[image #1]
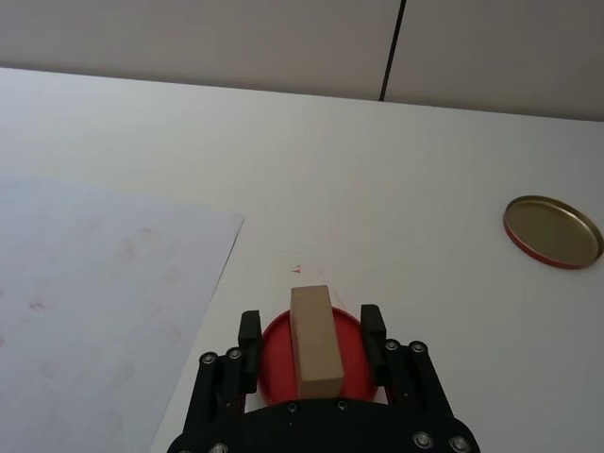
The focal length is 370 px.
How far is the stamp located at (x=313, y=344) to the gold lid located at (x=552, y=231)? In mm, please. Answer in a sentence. In the real scene, the stamp located at (x=313, y=344) and the gold lid located at (x=552, y=231) are separated by 214 mm, point to point.
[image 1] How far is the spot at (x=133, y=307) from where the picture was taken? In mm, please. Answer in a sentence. The distance from the camera to the spot at (x=133, y=307) is 213 mm.
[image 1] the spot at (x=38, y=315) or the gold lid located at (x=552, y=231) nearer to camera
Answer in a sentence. When the spot at (x=38, y=315) and the gold lid located at (x=552, y=231) are compared by distance to the camera, the closer is the spot at (x=38, y=315).
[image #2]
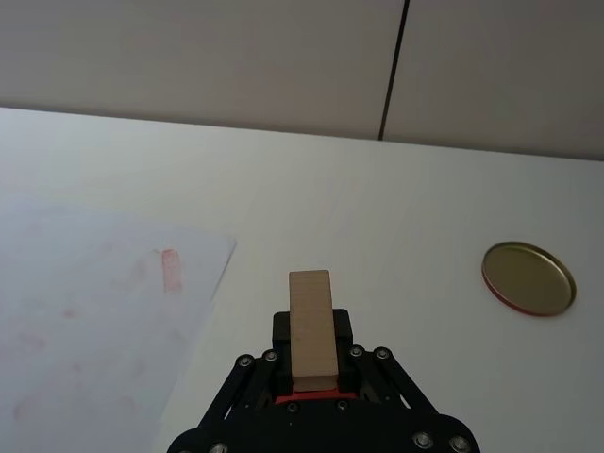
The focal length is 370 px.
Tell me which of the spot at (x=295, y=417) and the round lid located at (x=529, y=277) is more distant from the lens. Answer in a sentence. Checking the spot at (x=295, y=417) against the round lid located at (x=529, y=277), the farther from the camera turns out to be the round lid located at (x=529, y=277).
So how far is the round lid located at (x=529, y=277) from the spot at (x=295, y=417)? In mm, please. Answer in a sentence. The segment joining the round lid located at (x=529, y=277) and the spot at (x=295, y=417) has a length of 246 mm.
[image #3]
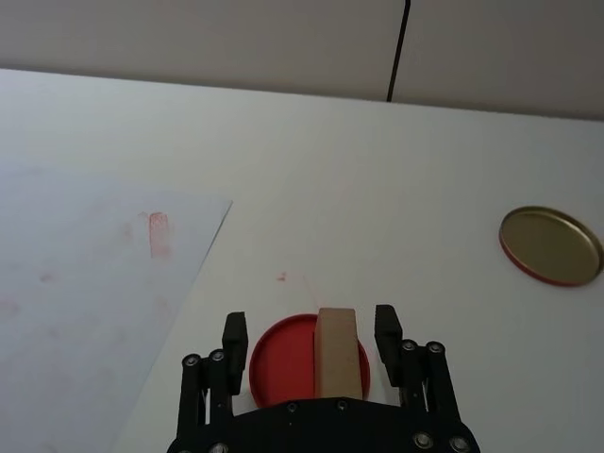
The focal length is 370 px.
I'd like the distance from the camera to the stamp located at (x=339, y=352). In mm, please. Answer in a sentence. From where the picture was taken, the stamp located at (x=339, y=352) is about 172 mm away.
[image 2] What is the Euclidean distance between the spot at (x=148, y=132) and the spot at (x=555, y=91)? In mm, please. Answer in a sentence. The vector from the spot at (x=148, y=132) to the spot at (x=555, y=91) has a length of 401 mm.
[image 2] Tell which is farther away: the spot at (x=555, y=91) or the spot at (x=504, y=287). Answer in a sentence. Given the spot at (x=555, y=91) and the spot at (x=504, y=287), the farther one from the lens is the spot at (x=555, y=91).
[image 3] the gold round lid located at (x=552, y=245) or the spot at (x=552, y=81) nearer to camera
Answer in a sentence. From the camera's viewpoint, the closer of the gold round lid located at (x=552, y=245) and the spot at (x=552, y=81) is the gold round lid located at (x=552, y=245).
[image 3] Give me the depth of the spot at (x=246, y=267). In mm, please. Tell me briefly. The spot at (x=246, y=267) is at a depth of 248 mm.
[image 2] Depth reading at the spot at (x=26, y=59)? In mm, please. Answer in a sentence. The z-distance from the camera to the spot at (x=26, y=59) is 388 mm.
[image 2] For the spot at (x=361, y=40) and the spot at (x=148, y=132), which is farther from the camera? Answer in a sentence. For the spot at (x=361, y=40) versus the spot at (x=148, y=132), the deeper object is the spot at (x=148, y=132).
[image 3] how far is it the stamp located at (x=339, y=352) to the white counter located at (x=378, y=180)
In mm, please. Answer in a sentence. Going straight from the stamp located at (x=339, y=352) to the white counter located at (x=378, y=180) covers 166 mm.
